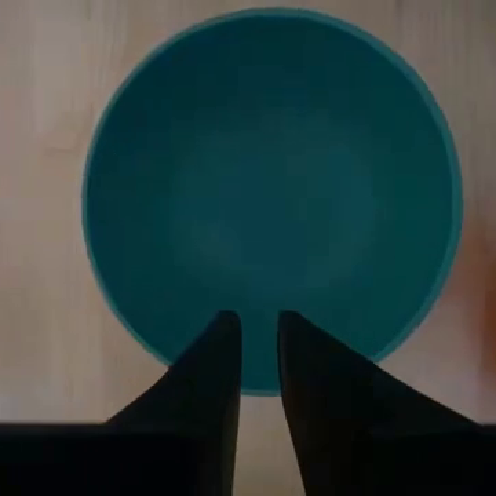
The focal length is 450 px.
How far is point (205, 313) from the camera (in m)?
0.217
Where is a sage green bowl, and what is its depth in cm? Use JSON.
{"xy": [272, 192], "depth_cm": 23.2}
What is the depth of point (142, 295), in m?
0.206
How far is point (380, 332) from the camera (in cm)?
17.9
